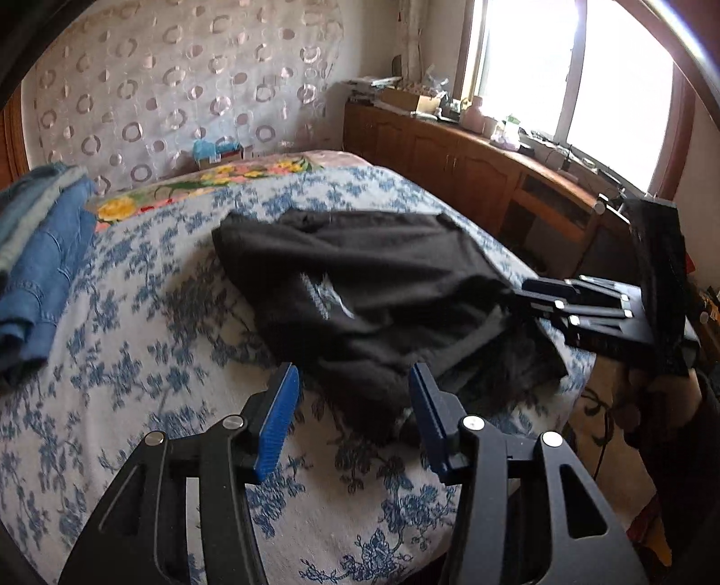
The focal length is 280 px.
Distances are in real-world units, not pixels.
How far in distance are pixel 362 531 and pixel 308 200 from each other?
34.4 cm

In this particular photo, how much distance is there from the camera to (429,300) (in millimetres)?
204

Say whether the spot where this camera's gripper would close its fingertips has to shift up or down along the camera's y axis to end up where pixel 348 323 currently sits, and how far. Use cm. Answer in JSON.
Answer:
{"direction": "up", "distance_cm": 2.2}

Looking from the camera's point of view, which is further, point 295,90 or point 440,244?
point 295,90

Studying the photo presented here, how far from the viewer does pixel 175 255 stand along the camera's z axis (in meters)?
0.24

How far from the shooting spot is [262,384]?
0.16 m

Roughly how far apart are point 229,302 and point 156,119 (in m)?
1.82

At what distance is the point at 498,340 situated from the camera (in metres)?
0.19

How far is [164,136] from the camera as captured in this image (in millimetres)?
1216

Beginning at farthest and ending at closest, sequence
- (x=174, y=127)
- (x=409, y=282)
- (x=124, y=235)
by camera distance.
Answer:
(x=174, y=127), (x=124, y=235), (x=409, y=282)

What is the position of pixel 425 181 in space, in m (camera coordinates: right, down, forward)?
(0.419, -0.706, 1.463)

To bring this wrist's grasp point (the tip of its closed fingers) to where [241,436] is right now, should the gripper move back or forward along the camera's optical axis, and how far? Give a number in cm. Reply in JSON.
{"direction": "back", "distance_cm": 6.0}

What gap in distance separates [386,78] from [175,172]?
1684mm

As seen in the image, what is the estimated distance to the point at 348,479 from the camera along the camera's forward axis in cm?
12.8

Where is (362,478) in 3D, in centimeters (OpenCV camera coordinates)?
(0.5, 9.5, 13.0)

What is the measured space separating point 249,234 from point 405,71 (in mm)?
2010

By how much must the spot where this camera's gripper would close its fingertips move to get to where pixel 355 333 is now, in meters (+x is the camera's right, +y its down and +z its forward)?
(0.002, -0.016, 0.041)

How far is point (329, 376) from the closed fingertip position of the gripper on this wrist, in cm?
3.1

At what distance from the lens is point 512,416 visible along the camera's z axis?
0.522 feet

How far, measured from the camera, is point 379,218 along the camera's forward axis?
0.30 metres

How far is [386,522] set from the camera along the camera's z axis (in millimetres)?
112

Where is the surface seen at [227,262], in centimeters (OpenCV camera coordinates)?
(-10.4, -3.4, 21.4)

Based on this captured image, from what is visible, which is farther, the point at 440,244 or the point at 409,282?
the point at 440,244

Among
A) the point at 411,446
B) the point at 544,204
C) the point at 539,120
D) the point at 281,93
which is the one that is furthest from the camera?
the point at 281,93

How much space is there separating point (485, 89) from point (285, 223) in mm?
1831

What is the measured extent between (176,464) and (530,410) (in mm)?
211

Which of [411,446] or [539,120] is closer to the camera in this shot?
[411,446]
